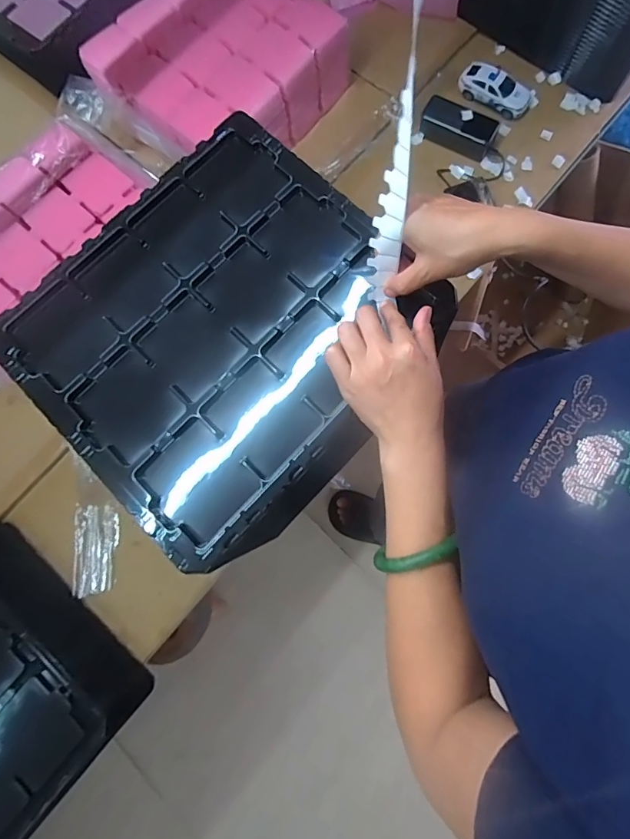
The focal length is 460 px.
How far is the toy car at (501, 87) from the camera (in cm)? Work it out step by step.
Endpoints: (462, 72), (531, 107)
True span ~ 13.9 cm
Apparent span = sqrt((531 - 462)**2 + (107 - 72)**2) = 77 px
Depth = focal length * true span / apparent span = 460 * 13.9 / 77 = 83.0 cm
